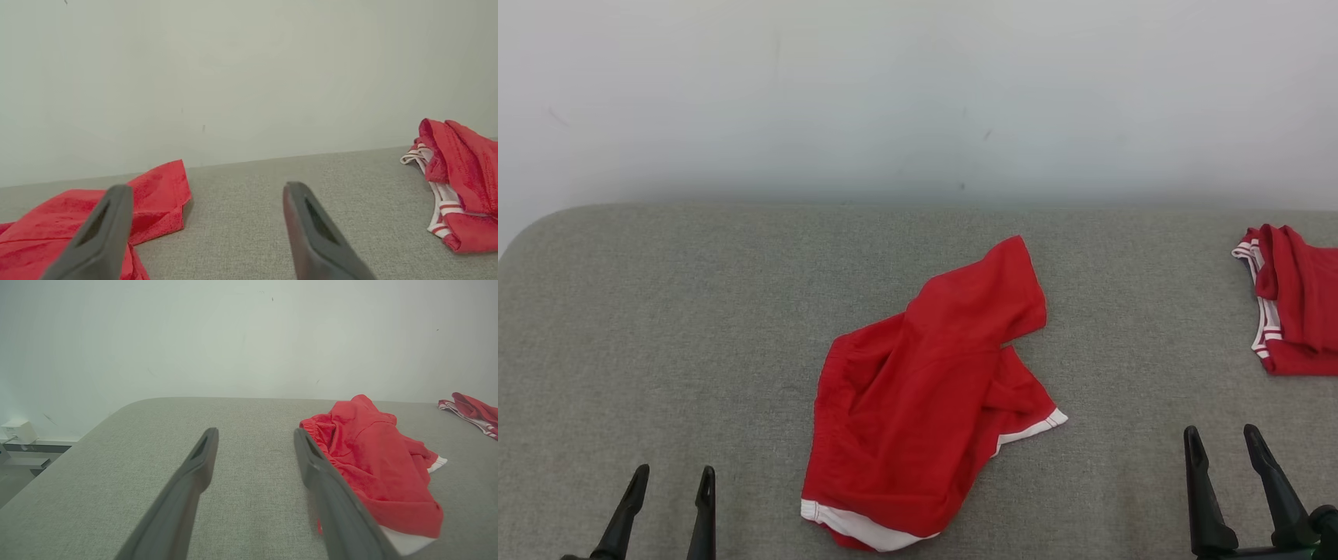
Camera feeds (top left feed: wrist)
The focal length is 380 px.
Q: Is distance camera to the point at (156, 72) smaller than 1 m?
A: Yep
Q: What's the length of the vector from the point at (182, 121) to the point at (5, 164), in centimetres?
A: 38.8 cm
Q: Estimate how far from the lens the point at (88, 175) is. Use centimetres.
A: 71.7 cm
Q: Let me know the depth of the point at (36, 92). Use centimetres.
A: 67.3 cm
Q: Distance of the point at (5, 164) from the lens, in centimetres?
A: 72.6 cm
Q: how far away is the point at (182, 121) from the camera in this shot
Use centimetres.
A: 67.3 cm
